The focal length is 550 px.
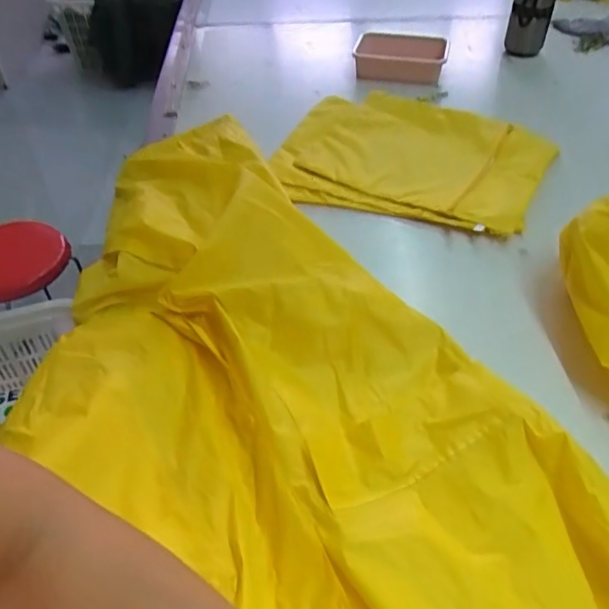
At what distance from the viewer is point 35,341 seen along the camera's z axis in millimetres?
1238

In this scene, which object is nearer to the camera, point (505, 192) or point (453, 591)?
point (453, 591)

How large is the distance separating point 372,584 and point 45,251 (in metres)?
1.157

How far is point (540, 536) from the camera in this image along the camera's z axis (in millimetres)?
419

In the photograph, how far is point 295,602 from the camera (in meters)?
0.400

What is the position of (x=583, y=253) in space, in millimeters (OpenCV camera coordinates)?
(276, -50, 546)

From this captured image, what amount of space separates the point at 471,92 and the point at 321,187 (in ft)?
2.231

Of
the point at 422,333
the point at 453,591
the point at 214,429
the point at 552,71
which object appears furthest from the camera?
the point at 552,71

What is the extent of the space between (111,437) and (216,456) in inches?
3.55

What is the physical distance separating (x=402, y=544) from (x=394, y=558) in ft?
0.044

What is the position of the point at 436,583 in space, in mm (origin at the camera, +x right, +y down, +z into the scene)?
(94, 199, 394)

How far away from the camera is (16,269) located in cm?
129.0

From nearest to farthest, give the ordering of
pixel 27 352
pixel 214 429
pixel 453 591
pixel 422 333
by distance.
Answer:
pixel 453 591 < pixel 214 429 < pixel 422 333 < pixel 27 352

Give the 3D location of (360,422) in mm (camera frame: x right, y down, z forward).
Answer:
(50, 107, 496)

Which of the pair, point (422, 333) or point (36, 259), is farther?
point (36, 259)

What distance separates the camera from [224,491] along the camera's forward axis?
45.2 cm

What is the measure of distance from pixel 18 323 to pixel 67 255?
0.186 m

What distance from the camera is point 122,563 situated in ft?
0.865

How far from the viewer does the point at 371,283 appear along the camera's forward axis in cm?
60.5

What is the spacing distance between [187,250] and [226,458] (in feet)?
0.763

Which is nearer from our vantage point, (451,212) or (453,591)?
(453,591)

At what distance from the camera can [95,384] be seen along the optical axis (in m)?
0.506

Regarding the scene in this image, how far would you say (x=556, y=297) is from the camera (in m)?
0.618
